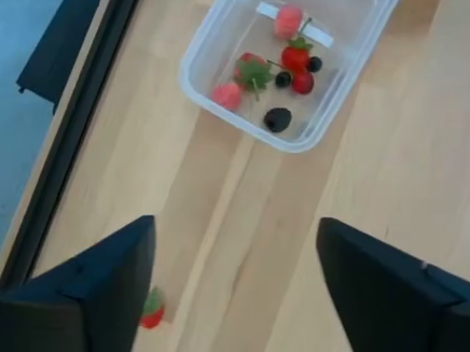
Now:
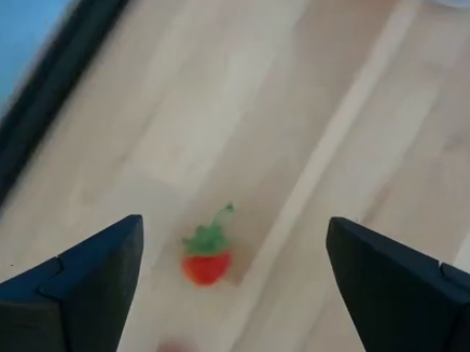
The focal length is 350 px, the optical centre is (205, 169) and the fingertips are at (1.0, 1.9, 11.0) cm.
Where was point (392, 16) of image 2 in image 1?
[238, 150]
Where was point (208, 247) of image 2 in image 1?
[149, 309]
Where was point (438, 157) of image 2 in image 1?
[273, 231]
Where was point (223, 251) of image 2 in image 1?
[159, 308]
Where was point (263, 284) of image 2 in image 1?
[185, 321]
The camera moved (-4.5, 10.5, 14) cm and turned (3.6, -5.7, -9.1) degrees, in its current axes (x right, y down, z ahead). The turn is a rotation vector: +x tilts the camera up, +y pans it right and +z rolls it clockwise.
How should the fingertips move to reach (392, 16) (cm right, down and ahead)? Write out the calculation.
In image 1: (238, 150)
Lens distortion: small
With the camera's turn undone = (238, 150) rotated by (-3.6, 5.7, 9.1) degrees = (274, 180)
Disparity in y = 180 − 16 = 164 px
Pixels from centre = 180 − 169 = 11 px
Depth = (focal length × move down − pixels from centre × move ahead) ÷ disparity = (350 × 10.5 − 11 × 14) ÷ 164 = (3675 − 154) ÷ 164 = 3521 ÷ 164 = 21.5 cm
Right of the camera ≈ 11.6 cm
Down from the camera ≈ -9.5 cm
Offset = (right, down, depth) − fingertips = (11.6, -9.5, 21.5) − (1.0, 1.9, 11.0) = (10.6, -11.4, 10.5) cm
If I closed now, would that point be between the fingertips? no
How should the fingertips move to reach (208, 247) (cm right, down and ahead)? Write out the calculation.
In image 1: (149, 309)
Lens distortion: small
With the camera's turn undone = (149, 309) rotated by (-3.6, 5.7, 9.1) degrees = (160, 325)
Disparity in y = 325 − 247 = 78 px
Pixels from centre = 325 − 169 = 156 px
Depth = (focal length × move down − pixels from centre × move ahead) ÷ disparity = (350 × 10.5 − 156 × 14) ÷ 78 = (3675 − 2184) ÷ 78 = 1491 ÷ 78 = 19.1 cm
Right of the camera = (x − centre x) × depth ÷ focal length = (208 − 205) × 19.1 ÷ 350 = 0.2 cm
Down from the camera = (y − centre y) × depth ÷ focal length = (247 − 169) × 19.1 ÷ 350 = 4.3 cm
Offset = (right, down, depth) − fingertips = (0.2, 4.3, 19.1) − (1.0, 1.9, 11.0) = (-0.8, 2.4, 8.1) cm
If I closed now, would that point be between the fingertips? no
